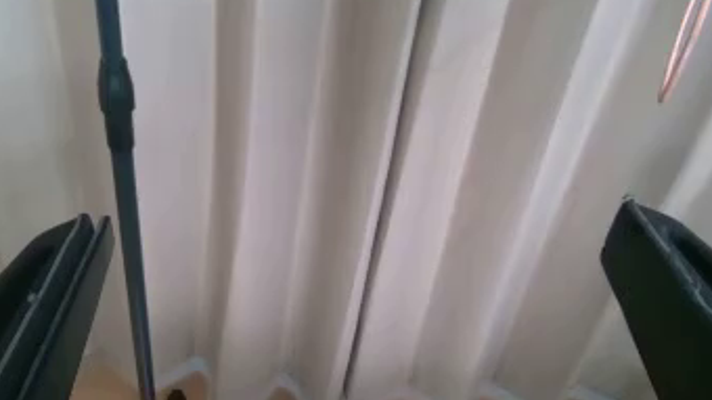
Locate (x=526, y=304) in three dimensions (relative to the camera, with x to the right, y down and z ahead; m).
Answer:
(0.311, 0.194, 1.264)

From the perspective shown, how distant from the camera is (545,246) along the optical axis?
46.33 inches

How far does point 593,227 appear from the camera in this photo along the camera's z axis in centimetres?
110.8

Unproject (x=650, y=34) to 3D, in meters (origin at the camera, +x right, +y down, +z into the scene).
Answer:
(0.373, -0.208, 0.919)

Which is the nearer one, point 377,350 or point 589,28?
point 589,28

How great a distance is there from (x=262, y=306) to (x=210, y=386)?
280mm

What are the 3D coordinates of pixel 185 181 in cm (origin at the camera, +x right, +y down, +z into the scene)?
(-25.9, -2.8, 102.5)

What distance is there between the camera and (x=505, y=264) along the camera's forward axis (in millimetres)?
1100

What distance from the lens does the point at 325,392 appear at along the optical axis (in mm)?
1301

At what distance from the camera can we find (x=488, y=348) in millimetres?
1275

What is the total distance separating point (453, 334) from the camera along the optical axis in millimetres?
1249

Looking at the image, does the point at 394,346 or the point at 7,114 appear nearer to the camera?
the point at 7,114

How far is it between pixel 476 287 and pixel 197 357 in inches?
22.31

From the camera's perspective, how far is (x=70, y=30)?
2.928 feet

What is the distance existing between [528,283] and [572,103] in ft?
1.32

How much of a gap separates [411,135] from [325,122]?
130 millimetres

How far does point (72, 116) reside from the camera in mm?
987

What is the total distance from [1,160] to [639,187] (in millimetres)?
953

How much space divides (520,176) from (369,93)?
26.2 centimetres

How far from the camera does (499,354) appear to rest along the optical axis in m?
1.36
